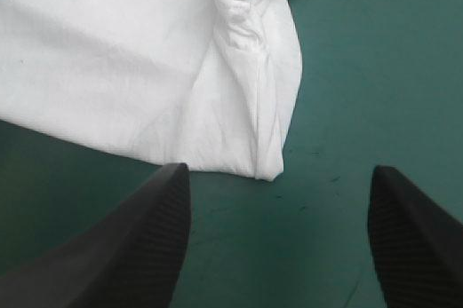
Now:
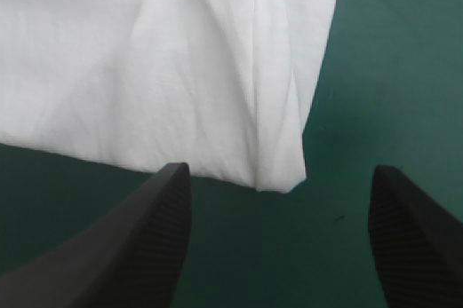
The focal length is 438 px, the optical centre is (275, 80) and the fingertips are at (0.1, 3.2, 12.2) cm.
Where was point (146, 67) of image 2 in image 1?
[195, 109]
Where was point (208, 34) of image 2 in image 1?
[232, 89]
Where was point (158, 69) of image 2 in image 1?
[202, 110]
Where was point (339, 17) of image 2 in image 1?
[303, 87]
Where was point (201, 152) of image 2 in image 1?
[224, 155]
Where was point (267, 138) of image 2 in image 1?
[262, 143]
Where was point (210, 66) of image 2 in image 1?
[232, 108]
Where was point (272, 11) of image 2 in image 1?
[267, 77]
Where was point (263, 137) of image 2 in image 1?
[260, 143]
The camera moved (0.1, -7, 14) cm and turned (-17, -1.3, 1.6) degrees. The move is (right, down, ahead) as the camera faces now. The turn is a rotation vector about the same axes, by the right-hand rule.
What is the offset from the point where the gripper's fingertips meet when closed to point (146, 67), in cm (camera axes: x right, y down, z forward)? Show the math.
Match in image 1: (195, 109)
Lens distortion: small
Corrected for the turn = (195, 109) rotated by (17, 1.3, -1.6) degrees = (203, -21)
Shift in y = -21 - 67 = -88 px
Pixels from centre = -21 - 80 = -101 px
Depth = (focal length * move down - pixels from centre * move ahead) / shift = (438 * (-7) - (-101) * 14) / (-88) = (-3066 - (-1414)) / (-88) = -1652 / (-88) = 18.8 cm
Right of the camera = (x - centre x) * depth / focal length = (146 - 275) * 18.8 / 438 = -5.5 cm
Down from the camera = (y - centre y) * depth / focal length = (67 - 80) * 18.8 / 438 = -0.6 cm
From the fingertips = (right, down, depth) - fingertips = (-5.5, -0.6, 18.8) - (0.1, 3.2, 12.2) = (-5.6, -3.8, 6.6) cm
Between the fingers? no
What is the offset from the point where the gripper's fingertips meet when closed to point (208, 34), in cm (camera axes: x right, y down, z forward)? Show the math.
Match in image 1: (232, 89)
Lens distortion: small
Corrected for the turn = (232, 89) rotated by (17, 1.3, -1.6) degrees = (239, -43)
Shift in y = -43 - 34 = -77 px
Pixels from centre = -43 - 80 = -123 px
Depth = (focal length * move down - pixels from centre * move ahead) / shift = (438 * (-7) - (-123) * 14) / (-77) = (-3066 - (-1722)) / (-77) = -1344 / (-77) = 17.5 cm
Right of the camera = (x - centre x) * depth / focal length = (208 - 275) * 17.5 / 438 = -2.7 cm
Down from the camera = (y - centre y) * depth / focal length = (34 - 80) * 17.5 / 438 = -1.8 cm
From the fingertips = (right, down, depth) - fingertips = (-2.7, -1.8, 17.5) - (0.1, 3.2, 12.2) = (-2.8, -5.0, 5.3) cm
Between the fingers? no
